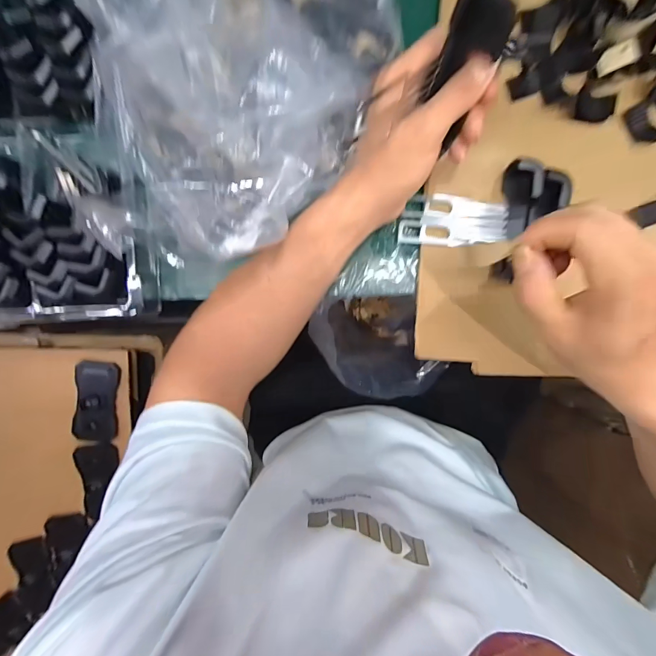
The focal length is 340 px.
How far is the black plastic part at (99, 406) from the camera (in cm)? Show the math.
Edges: (98, 361), (94, 441)
True size ≈ 10.8 cm
Size in pixels = √((98 − 94)² + (441 − 361)²) = 80 px
Depth = focal length × true size ÷ size in pixels = 340 × 10.8 ÷ 80 = 45.9 cm
